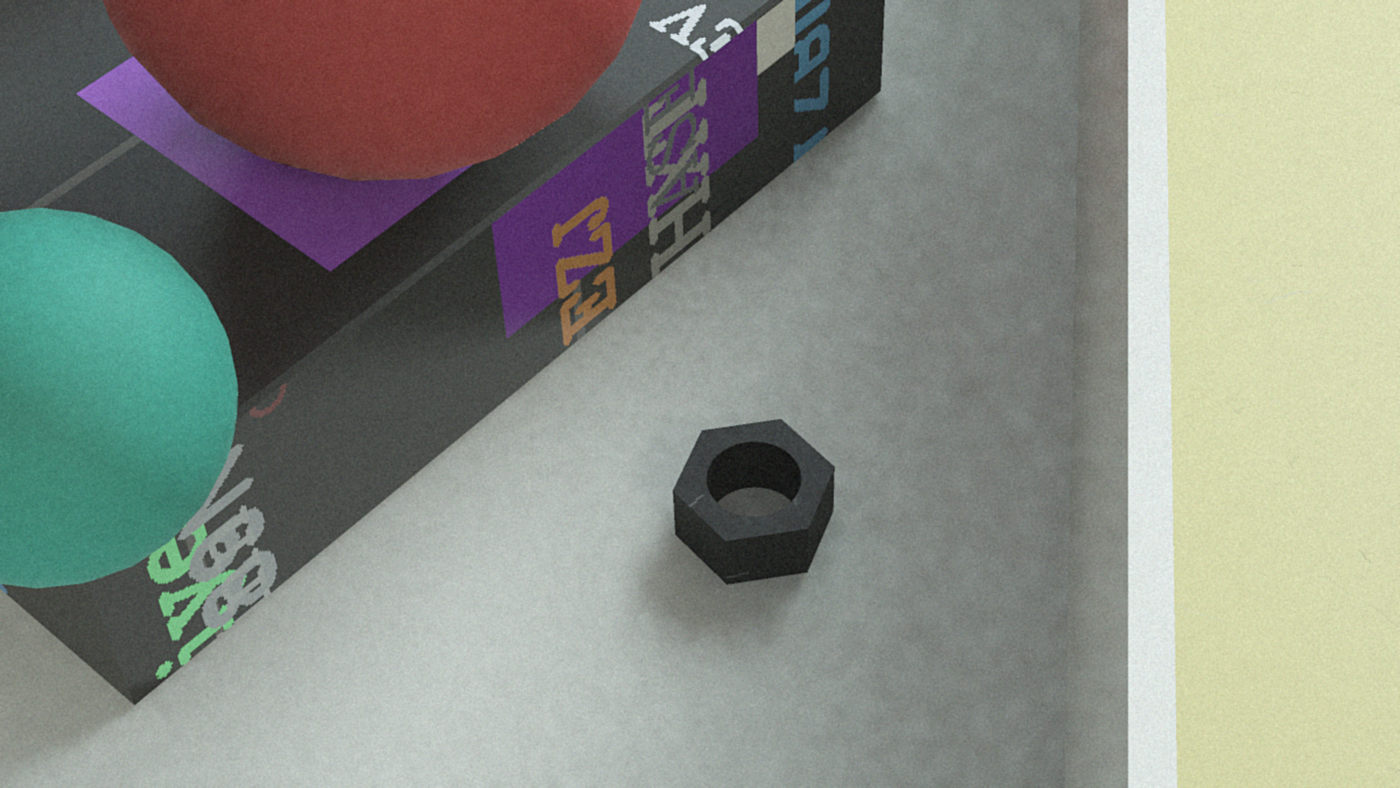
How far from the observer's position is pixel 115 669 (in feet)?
0.995

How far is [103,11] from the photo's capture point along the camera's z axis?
343 mm

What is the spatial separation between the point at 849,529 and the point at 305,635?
0.075 metres

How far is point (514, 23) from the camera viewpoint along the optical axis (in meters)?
0.275

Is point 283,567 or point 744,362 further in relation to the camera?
point 744,362

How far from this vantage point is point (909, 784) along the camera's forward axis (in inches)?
11.74

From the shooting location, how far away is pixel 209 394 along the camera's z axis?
26.0 centimetres

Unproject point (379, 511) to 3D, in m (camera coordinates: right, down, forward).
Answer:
(-0.045, 0.016, 0.329)

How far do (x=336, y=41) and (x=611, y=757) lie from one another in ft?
0.319

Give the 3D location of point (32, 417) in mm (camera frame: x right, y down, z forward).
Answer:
(-70, 2, 247)

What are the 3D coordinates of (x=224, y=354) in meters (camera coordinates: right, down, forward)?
(-0.054, -0.004, 0.266)

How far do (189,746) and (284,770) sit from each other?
13mm

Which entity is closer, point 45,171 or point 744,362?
point 45,171

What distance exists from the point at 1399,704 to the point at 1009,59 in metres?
0.130

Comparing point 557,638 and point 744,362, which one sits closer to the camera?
point 557,638

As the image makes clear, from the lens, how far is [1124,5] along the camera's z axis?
291 mm

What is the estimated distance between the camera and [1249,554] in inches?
12.74

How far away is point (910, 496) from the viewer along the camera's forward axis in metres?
0.328

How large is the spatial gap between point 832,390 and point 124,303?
11.9 cm

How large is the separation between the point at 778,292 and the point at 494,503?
0.056 m

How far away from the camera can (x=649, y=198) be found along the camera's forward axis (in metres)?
0.342
